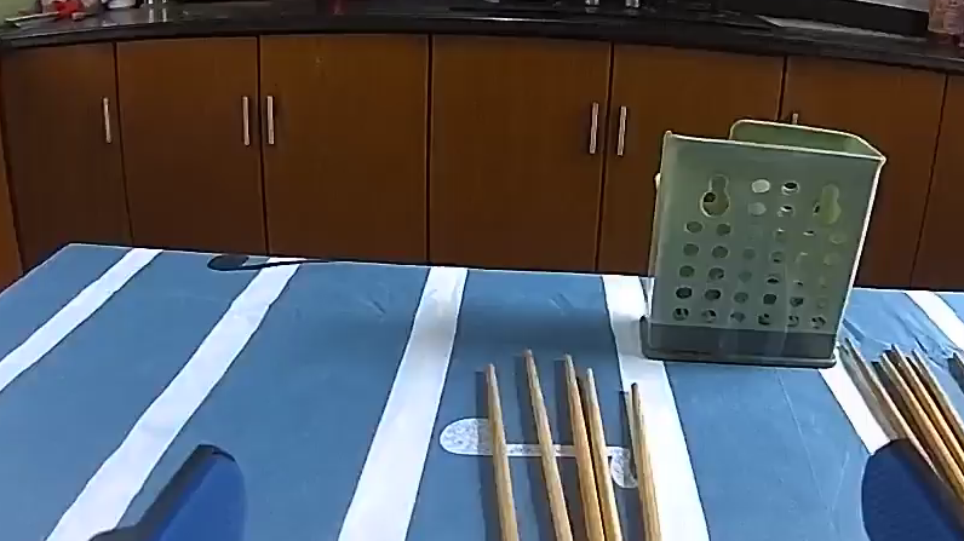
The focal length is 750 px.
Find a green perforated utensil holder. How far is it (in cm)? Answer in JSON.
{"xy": [758, 213], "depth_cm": 42.5}
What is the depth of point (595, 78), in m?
1.522
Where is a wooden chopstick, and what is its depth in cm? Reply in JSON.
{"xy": [497, 431], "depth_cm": 37.3}
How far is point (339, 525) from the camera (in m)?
0.299
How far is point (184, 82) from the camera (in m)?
1.485
